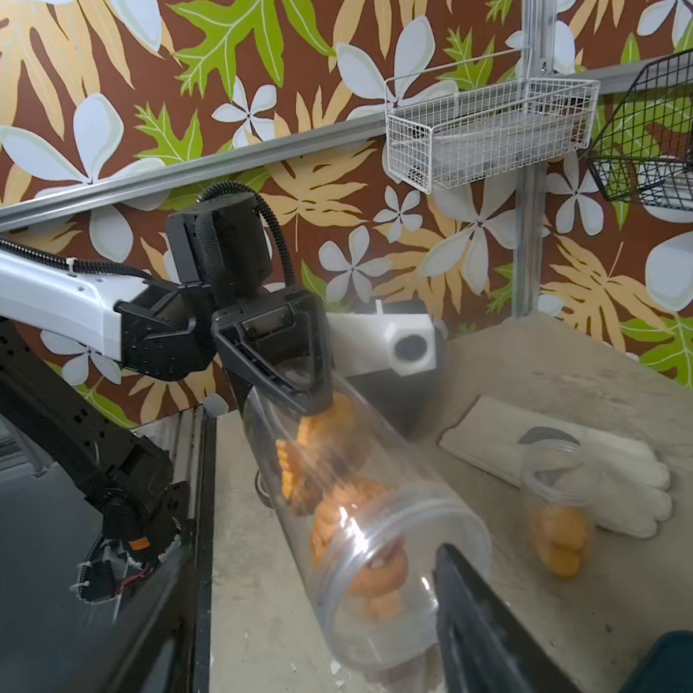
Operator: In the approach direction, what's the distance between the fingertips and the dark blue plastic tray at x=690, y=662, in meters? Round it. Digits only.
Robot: 0.11
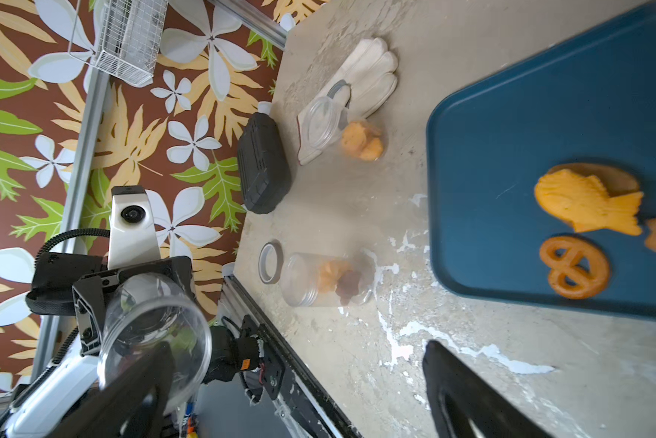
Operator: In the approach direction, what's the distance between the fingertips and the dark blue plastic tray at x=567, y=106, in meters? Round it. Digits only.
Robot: 0.18
